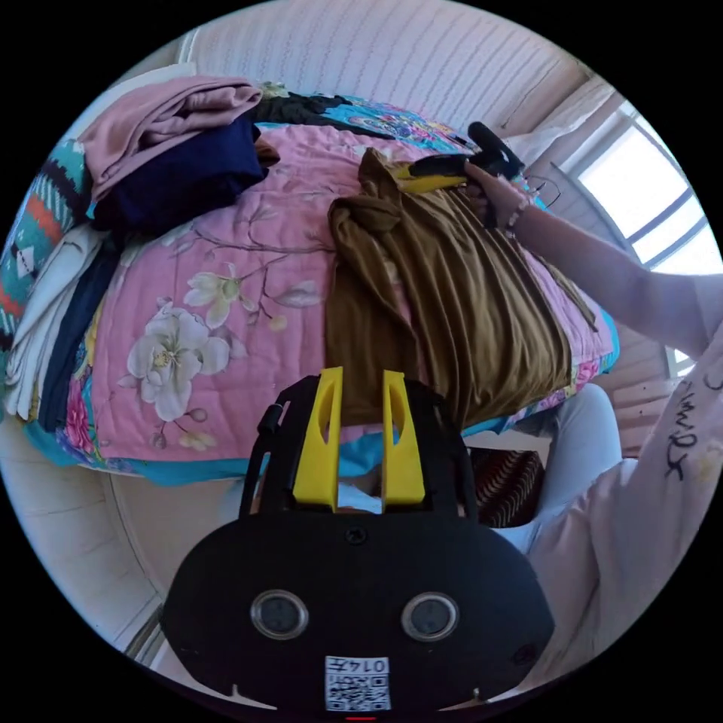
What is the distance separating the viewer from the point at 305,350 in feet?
0.70

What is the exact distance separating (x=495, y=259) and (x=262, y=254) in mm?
432

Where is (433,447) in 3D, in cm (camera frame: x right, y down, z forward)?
(2.7, 3.0, 7.6)

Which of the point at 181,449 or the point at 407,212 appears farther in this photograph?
the point at 407,212

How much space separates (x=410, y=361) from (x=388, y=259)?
0.15 m

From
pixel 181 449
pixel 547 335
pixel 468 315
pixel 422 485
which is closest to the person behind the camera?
pixel 422 485

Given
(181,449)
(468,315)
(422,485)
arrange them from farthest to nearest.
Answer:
(468,315)
(181,449)
(422,485)

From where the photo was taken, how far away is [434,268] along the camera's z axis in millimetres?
286

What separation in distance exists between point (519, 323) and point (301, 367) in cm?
37.8

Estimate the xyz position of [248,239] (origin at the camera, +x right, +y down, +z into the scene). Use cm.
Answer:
(-14.8, -16.8, 22.0)

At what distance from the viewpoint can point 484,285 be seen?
0.32m

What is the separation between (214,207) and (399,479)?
1.328ft

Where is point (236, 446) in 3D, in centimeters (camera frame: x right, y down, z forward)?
(-13.1, 8.0, 18.8)

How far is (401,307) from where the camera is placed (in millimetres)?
255

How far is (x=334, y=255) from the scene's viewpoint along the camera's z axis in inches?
9.78

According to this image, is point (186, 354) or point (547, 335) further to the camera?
point (547, 335)

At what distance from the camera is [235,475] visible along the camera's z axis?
20.8 centimetres

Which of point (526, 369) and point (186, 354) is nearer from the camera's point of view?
point (186, 354)

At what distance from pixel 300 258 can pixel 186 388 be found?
0.645ft

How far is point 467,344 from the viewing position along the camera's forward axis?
0.26 m

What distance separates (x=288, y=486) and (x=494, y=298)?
396 millimetres

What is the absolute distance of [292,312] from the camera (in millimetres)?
218

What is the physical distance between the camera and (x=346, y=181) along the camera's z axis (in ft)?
1.01
